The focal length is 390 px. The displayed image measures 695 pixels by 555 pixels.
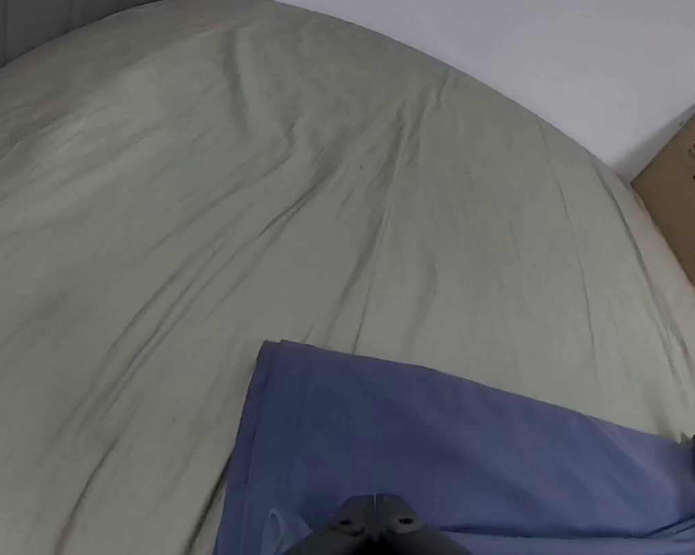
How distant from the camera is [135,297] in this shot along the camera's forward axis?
0.209m

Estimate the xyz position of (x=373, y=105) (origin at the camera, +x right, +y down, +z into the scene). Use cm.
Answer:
(3.4, -24.3, 51.3)

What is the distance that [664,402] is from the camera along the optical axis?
0.348 metres

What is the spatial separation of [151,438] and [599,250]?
61.8 centimetres

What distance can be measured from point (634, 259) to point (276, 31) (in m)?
0.776

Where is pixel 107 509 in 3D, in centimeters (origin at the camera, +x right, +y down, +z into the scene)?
(-11.3, 10.0, 13.3)

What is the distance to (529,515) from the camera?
190 millimetres

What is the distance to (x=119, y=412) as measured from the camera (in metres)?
0.164

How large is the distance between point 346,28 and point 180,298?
0.854 meters

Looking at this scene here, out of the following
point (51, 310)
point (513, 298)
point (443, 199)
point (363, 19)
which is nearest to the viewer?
point (51, 310)

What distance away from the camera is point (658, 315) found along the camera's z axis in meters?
0.489

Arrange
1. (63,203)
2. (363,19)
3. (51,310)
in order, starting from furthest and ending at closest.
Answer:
(363,19) → (63,203) → (51,310)

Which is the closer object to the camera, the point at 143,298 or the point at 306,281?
the point at 143,298

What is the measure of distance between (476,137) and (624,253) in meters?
0.336

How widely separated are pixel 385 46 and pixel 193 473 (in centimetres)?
92.7

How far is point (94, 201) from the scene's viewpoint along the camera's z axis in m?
0.244

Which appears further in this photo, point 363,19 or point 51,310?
point 363,19

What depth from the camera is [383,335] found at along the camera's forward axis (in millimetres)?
255

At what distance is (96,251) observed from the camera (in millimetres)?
219

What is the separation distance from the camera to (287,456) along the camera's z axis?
17.7cm

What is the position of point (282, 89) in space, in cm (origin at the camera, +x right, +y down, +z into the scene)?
(-8.2, -24.0, 45.4)

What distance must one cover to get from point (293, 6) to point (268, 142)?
0.748 metres

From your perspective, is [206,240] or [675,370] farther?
[675,370]
